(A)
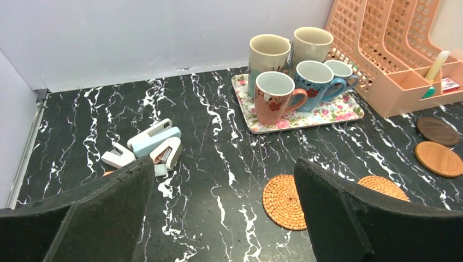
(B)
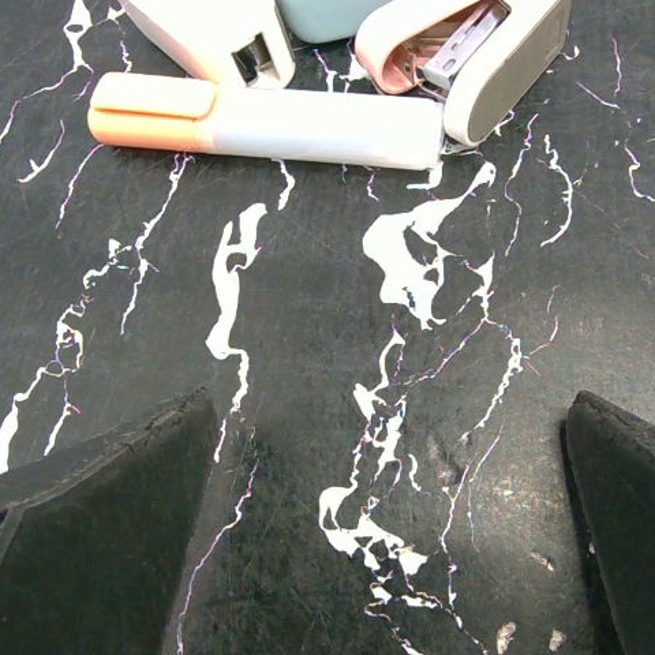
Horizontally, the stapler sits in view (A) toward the left.
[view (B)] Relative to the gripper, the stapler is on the right.
